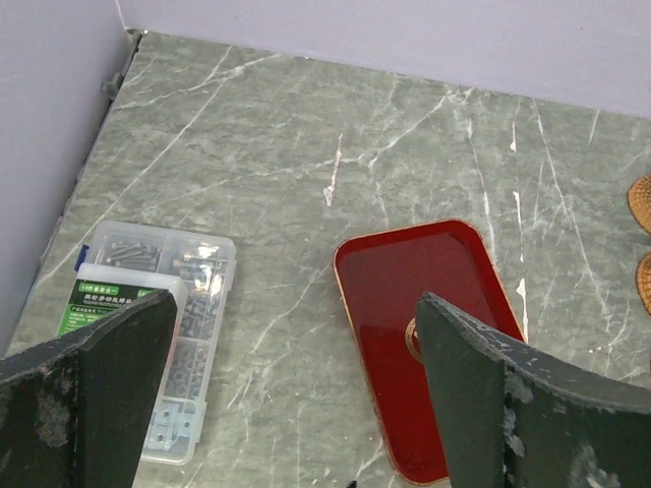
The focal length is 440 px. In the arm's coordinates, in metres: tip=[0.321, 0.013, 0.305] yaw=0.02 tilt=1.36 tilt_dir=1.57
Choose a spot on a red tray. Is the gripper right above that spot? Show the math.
Red tray: at (400, 263)
Where the gripper would land: (273, 407)
Gap right in the image ≈ 0.129 m
Gap up in the image ≈ 0.149 m
Image right, in the arm's axes = (cos(yaw), sin(yaw)) = (cos(0.02), sin(0.02)) = (1.000, 0.020)
Image up, in the arm's axes = (-sin(yaw), cos(yaw)) = (-0.020, 1.000)
Move = gap right × image right + gap up × image up = 0.129 × (1.000, 0.020) + 0.149 × (-0.020, 1.000) = (0.126, 0.152) m
New position = tip + move = (0.321, 0.013) + (0.126, 0.152) = (0.447, 0.165) m
Distance to move = √(0.126² + 0.152²) = 0.197 m
Lined up (within 0.02 m)? 0.197 ≥ 0.02, so no
